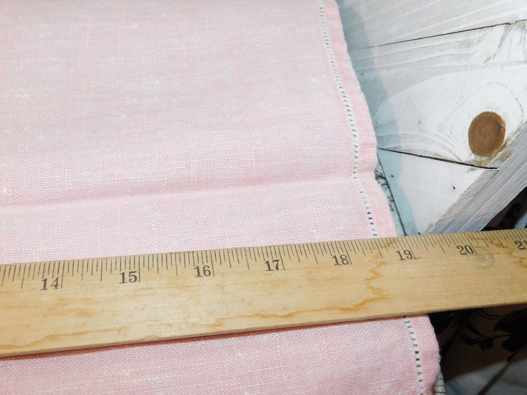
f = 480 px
Question: How wide do my fingers need to spread to hold the round wood knot? [m] Leave out the unit.
Answer: 0.018

Question: distance camera the round wood knot
[m] Leave out the unit.
Answer: 0.234

